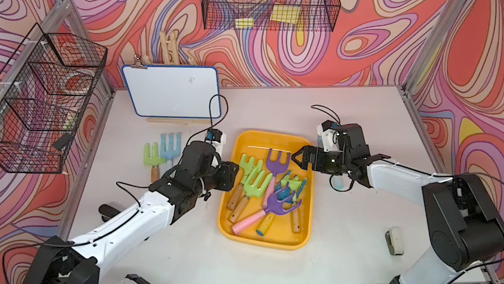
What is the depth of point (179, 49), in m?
1.13
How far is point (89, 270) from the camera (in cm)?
41.8
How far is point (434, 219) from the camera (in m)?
0.49
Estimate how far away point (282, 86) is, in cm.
126.3
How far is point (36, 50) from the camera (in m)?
0.79
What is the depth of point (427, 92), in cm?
115.7
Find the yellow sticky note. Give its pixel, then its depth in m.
(285, 13), 0.912 m
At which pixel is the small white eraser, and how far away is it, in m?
(394, 239), 0.827 m
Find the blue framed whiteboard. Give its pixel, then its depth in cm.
(194, 86), 98.8 cm
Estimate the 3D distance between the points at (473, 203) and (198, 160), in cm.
48.6
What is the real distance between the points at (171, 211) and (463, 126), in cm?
91.0
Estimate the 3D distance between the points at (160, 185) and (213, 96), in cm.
21.0
